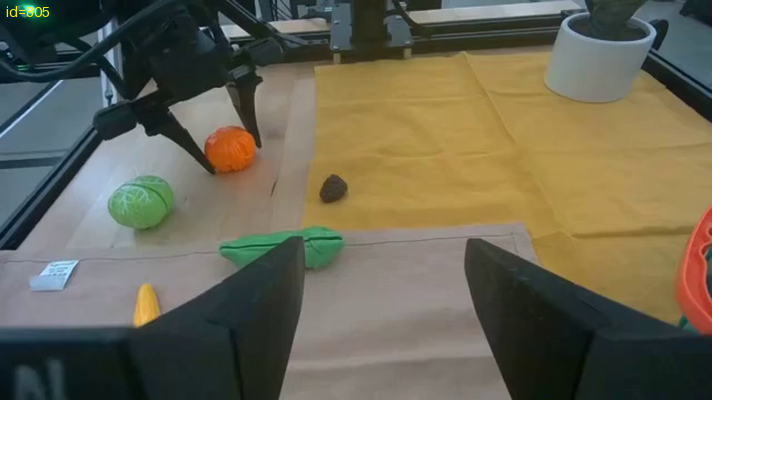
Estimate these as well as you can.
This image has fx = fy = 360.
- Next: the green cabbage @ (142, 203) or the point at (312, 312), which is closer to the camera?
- the point at (312, 312)
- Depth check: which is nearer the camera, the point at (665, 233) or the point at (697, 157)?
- the point at (665, 233)
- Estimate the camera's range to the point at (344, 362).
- approximately 238 millimetres
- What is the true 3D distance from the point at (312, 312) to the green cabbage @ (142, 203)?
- approximately 177 millimetres
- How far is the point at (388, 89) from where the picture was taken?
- approximately 491 millimetres
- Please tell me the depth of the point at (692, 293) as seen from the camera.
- approximately 173 millimetres
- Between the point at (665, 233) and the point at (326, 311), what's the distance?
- approximately 285 millimetres
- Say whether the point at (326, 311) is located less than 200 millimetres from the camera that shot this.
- no
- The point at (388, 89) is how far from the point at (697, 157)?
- approximately 343 millimetres
